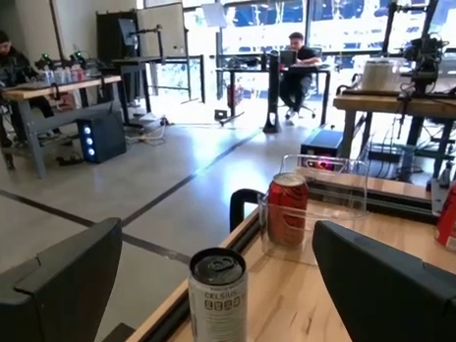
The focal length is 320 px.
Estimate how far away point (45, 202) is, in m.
2.625
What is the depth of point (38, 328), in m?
0.059
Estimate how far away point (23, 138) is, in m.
3.175
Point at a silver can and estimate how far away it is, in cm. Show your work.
Position in the image: (217, 288)
Opposite edges: (190, 300), (246, 300)
Span in pixels = 246 - 190 = 56 px
Actual span: about 5.2 cm
Distance = focal length * actual span / span in pixels = 320 * 5.2 / 56 = 29.7 cm
